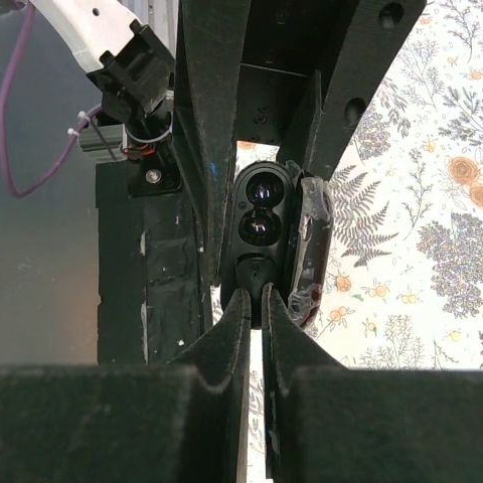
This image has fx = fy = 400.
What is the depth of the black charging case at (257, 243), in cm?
15.7
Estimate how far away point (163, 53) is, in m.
0.417
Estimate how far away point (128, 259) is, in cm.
47.8
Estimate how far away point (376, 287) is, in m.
0.460
